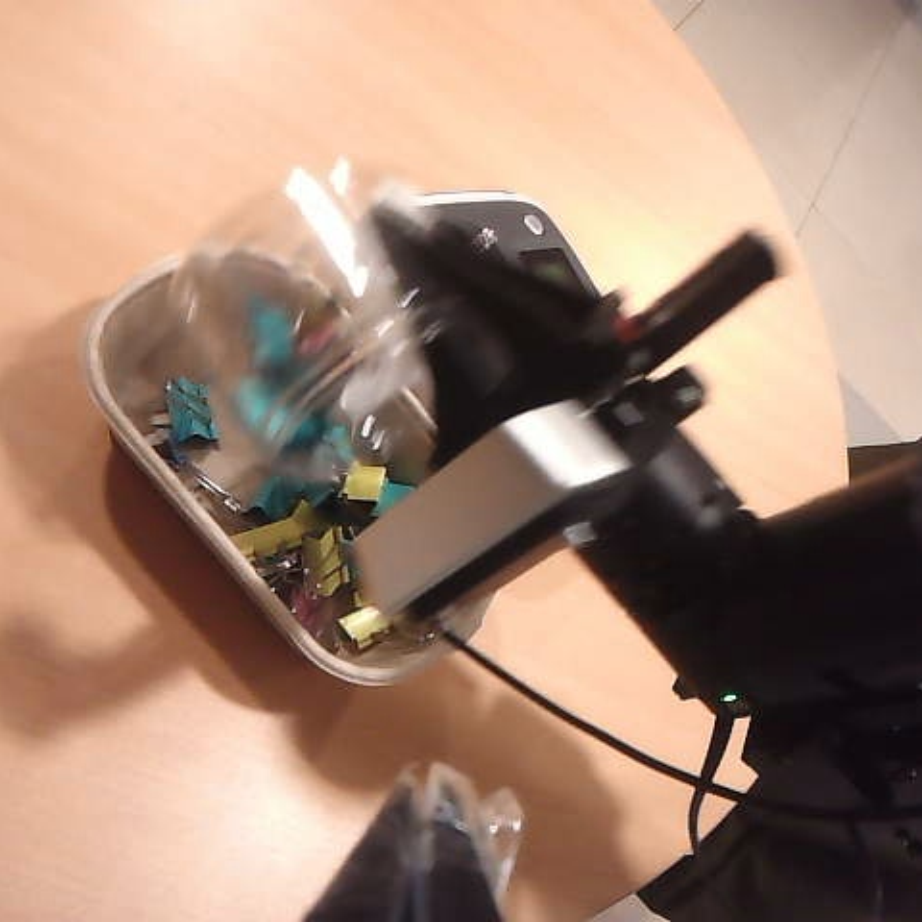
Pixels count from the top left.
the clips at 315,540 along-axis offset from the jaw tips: 9.1 in
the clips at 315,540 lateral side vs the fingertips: left
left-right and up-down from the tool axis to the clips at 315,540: left: 2.7 in, then down: 4.7 in
